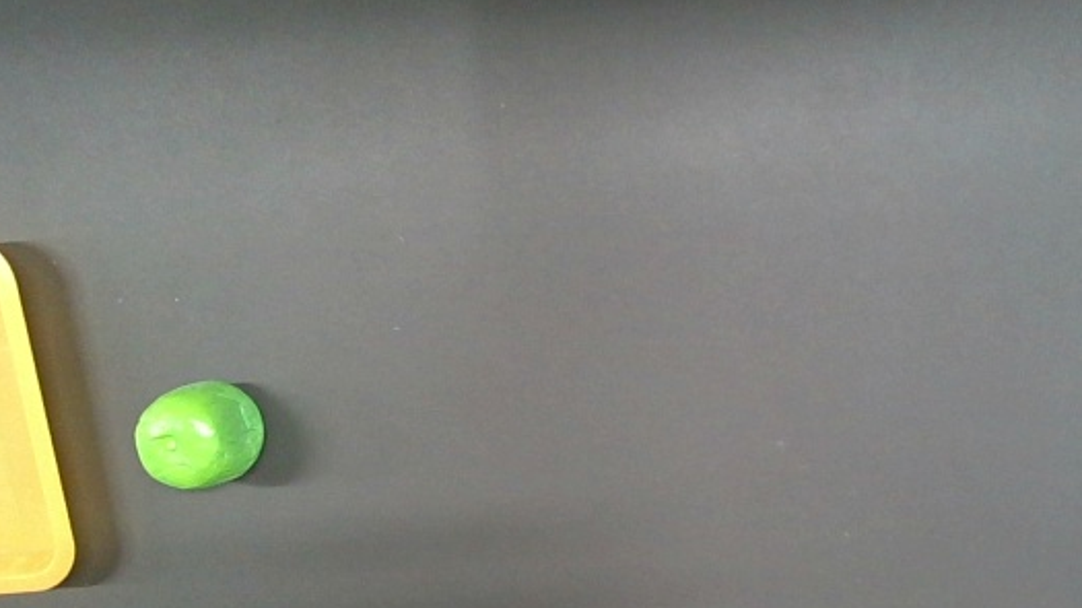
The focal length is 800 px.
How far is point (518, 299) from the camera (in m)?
0.58
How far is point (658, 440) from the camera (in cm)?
59.1
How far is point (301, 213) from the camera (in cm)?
56.9
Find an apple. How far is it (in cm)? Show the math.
Location: (200, 435)
Edge pixels: (199, 382), (199, 489)
Size in the image = 489 - 382 = 107 px
True size: about 7.5 cm
Distance = focal length * true size / size in the image = 800 * 7.5 / 107 = 56.1 cm
